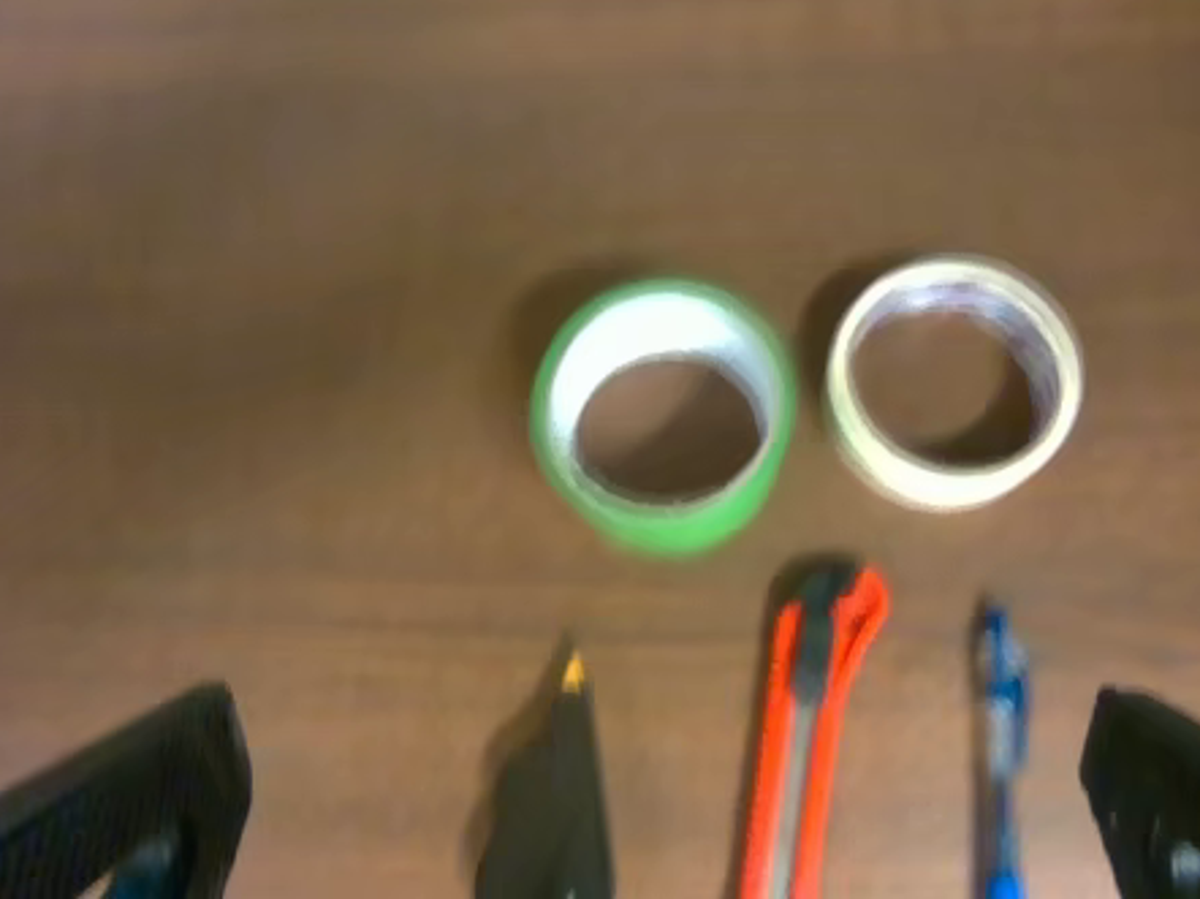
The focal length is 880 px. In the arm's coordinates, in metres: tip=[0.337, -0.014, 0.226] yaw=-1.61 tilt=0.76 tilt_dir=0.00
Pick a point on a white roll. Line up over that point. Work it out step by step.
White roll: pixel (962, 283)
Spot straight below the gripper: (697, 719)
Error right in the picture ≈ 0.104 m
Error up in the picture ≈ 0.162 m
Picture right, in the arm's axes = (cos(yaw), sin(yaw)) = (cos(-1.61), sin(-1.61)) = (-0.039, -0.999)
Picture up, in the arm's axes = (-sin(yaw), cos(yaw)) = (0.999, -0.039)
Move = error right · picture right + error up · picture up = 0.104 · (-0.039, -0.999) + 0.162 · (0.999, -0.039) = (0.158, -0.110) m
New position = tip + move = (0.337, -0.014) + (0.158, -0.110) = (0.495, -0.124) m
Length of the move = √(0.158² + (-0.110)²) = 0.193 m
Lined up to begin with (within 0.02 m)? 0.193 ≥ 0.02, so no
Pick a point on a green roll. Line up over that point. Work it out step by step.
Green roll: pixel (655, 319)
Spot straight below the gripper: (697, 719)
Error right in the picture ≈ -0.016 m
Error up in the picture ≈ 0.141 m
Picture right, in the arm's axes = (cos(yaw), sin(yaw)) = (cos(-1.61), sin(-1.61)) = (-0.039, -0.999)
Picture up, in the arm's axes = (-sin(yaw), cos(yaw)) = (0.999, -0.039)
Move = error right · picture right + error up · picture up = -0.016 · (-0.039, -0.999) + 0.141 · (0.999, -0.039) = (0.141, 0.010) m
New position = tip + move = (0.337, -0.014) + (0.141, 0.010) = (0.478, -0.004) m
Length of the move = √(0.141² + 0.010²) = 0.141 m
Lined up to begin with (within 0.02 m)? 0.141 ≥ 0.02, so no
